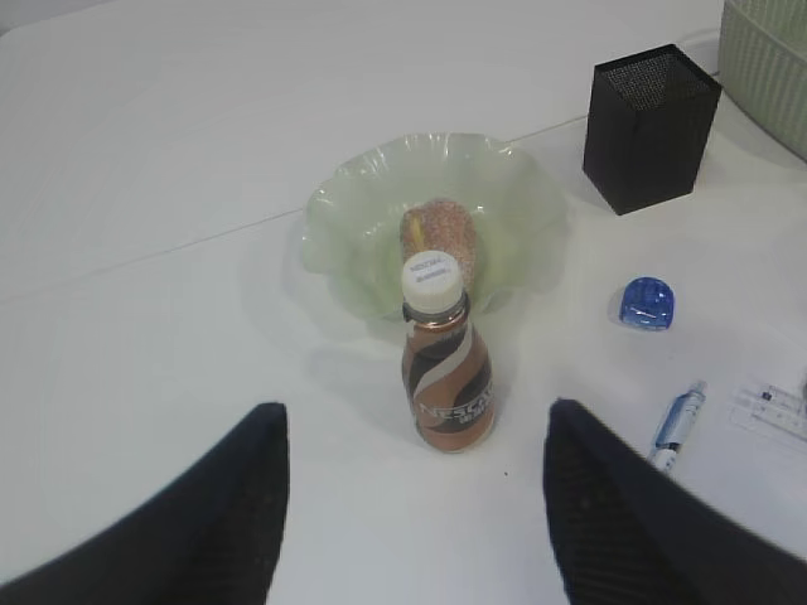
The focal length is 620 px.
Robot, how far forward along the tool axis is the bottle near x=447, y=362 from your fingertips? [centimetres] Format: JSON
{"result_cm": 21.0}
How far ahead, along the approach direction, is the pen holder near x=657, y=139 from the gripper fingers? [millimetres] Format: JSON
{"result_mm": 396}
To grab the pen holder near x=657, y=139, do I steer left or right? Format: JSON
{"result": "right"}
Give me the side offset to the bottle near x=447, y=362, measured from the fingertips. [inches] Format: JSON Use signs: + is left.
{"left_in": -0.8}
